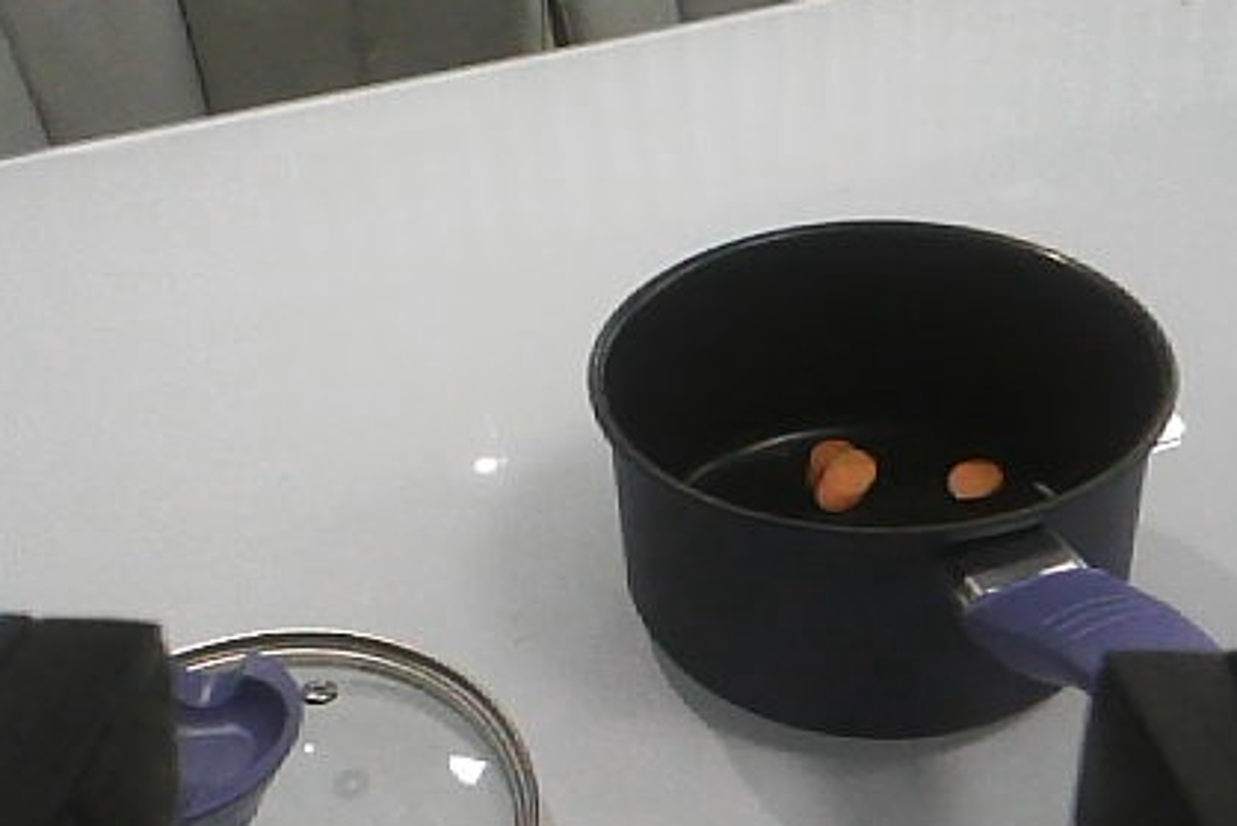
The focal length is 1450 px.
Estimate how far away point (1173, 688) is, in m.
0.097
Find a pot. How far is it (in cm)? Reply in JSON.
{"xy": [915, 611], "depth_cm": 37.6}
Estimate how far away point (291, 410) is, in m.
0.593
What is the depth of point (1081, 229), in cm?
66.6
